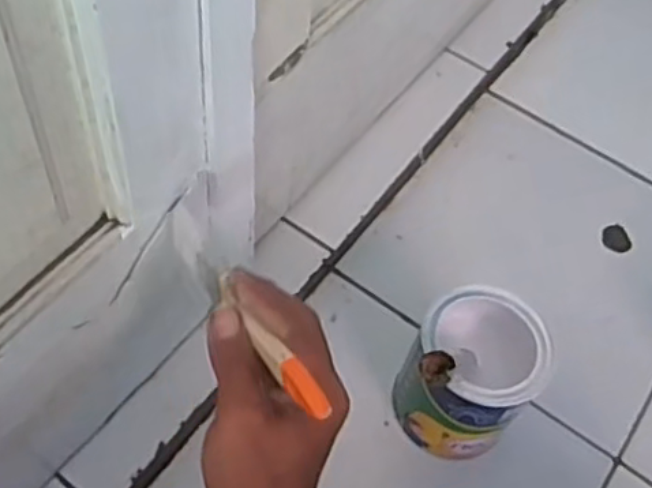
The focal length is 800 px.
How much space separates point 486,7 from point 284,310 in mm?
643

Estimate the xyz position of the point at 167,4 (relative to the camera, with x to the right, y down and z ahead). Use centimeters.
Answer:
(-7.9, -11.9, 39.2)

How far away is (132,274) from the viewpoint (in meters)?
0.525

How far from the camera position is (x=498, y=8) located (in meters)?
0.972

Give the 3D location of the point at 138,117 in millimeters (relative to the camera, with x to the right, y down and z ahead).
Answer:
(-102, -69, 432)

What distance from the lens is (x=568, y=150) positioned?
2.927 ft

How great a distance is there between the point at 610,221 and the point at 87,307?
0.565 meters

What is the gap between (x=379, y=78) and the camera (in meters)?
0.762

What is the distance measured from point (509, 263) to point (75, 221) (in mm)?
473

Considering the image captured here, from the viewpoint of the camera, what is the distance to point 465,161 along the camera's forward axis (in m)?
0.862

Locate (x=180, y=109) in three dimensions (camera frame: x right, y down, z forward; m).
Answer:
(-0.085, -0.078, 0.463)

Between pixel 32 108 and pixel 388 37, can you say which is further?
pixel 388 37

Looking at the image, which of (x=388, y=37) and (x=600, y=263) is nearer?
(x=388, y=37)

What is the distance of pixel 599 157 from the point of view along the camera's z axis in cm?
89.8

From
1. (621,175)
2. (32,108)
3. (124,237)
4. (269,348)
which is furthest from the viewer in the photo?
(621,175)

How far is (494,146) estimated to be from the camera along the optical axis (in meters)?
0.881

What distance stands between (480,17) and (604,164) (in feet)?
0.745

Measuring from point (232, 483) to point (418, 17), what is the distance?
1.654ft

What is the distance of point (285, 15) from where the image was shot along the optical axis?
1.727ft

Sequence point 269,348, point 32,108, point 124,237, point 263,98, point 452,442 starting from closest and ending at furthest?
point 32,108
point 269,348
point 124,237
point 263,98
point 452,442

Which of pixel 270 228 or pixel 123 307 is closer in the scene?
pixel 123 307

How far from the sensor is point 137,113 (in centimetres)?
42.8

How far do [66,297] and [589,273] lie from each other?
0.532 metres
